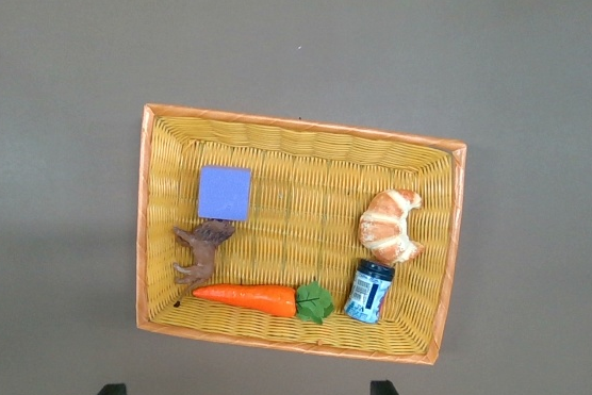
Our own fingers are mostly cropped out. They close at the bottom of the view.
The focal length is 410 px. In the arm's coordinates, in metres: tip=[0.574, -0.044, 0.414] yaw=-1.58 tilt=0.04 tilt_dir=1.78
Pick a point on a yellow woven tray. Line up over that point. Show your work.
Yellow woven tray: pixel (319, 173)
Going straight down, the gripper lands at: (277, 245)
Gap right in the picture ≈ 0.058 m
Gap up in the picture ≈ 0.097 m
Picture right, in the arm's axes = (cos(yaw), sin(yaw)) = (cos(-1.58), sin(-1.58)) = (-0.009, -1.000)
Picture up, in the arm's axes = (-sin(yaw), cos(yaw)) = (1.000, -0.009)
Move = gap right × picture right + gap up × picture up = 0.058 × (-0.009, -1.000) + 0.097 × (1.000, -0.009) = (0.096, -0.059) m
Goal = tip + move = (0.574, -0.044) + (0.096, -0.059) = (0.670, -0.103) m
Length of the move = √(0.096² + (-0.059)²) = 0.113 m
Lined up to begin with (within 0.02 m)? 0.113 ≥ 0.02, so no
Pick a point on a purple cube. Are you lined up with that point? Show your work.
Purple cube: pixel (225, 185)
Going straight down, the gripper lands at: (277, 245)
Gap right in the picture ≈ -0.060 m
Gap up in the picture ≈ 0.081 m
Picture right, in the arm's axes = (cos(yaw), sin(yaw)) = (cos(-1.58), sin(-1.58)) = (-0.009, -1.000)
Picture up, in the arm's axes = (-sin(yaw), cos(yaw)) = (1.000, -0.009)
Move = gap right × picture right + gap up × picture up = -0.060 × (-0.009, -1.000) + 0.081 × (1.000, -0.009) = (0.082, 0.059) m
Goal = tip + move = (0.574, -0.044) + (0.082, 0.059) = (0.656, 0.015) m
Length of the move = √(0.082² + 0.059²) = 0.101 m
Lined up (within 0.02 m)? 0.101 ≥ 0.02, so no
